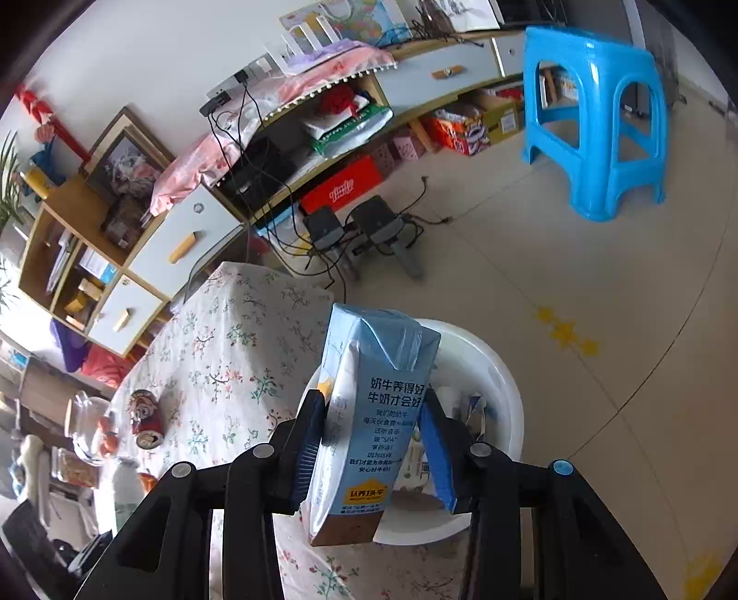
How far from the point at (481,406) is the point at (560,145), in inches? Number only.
26.1
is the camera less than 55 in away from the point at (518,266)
yep
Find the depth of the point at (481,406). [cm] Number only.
27.3
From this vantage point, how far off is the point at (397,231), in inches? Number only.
24.1
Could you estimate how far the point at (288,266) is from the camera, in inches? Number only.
32.9
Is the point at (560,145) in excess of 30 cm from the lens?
yep
